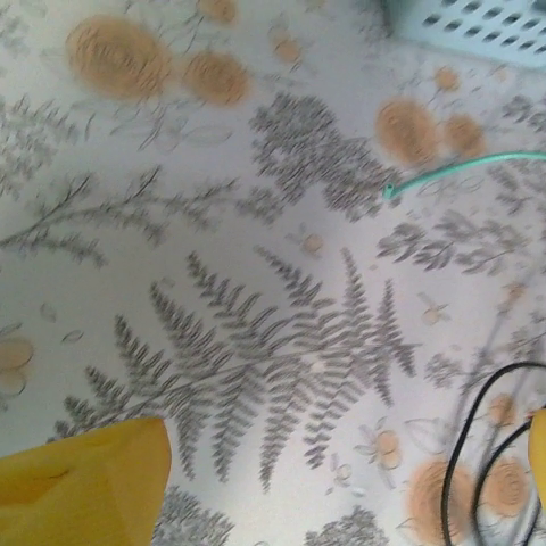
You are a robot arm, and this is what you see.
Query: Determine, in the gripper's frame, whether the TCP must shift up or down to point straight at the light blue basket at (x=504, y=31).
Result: Up.
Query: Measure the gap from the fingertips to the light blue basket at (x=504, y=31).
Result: Roughly 10.2 in.
